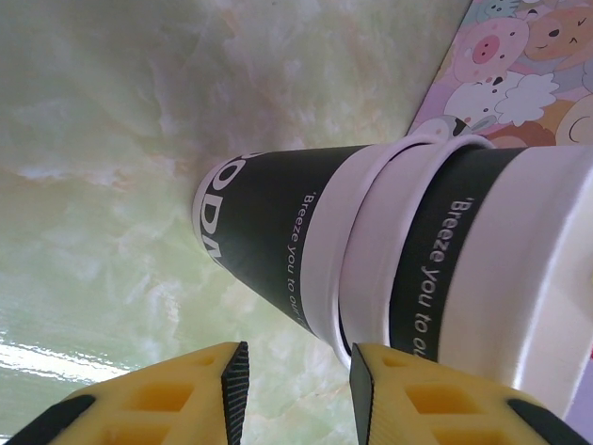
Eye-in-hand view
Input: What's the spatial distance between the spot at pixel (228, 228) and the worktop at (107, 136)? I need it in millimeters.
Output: 64 mm
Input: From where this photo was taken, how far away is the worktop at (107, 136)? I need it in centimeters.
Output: 15.5 cm
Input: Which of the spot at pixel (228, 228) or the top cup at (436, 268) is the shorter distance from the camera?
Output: the top cup at (436, 268)
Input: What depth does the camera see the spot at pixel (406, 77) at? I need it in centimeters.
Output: 30.1 cm
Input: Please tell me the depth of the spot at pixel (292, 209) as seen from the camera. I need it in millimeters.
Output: 124 mm
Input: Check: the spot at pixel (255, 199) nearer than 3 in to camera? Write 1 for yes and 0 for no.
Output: 0
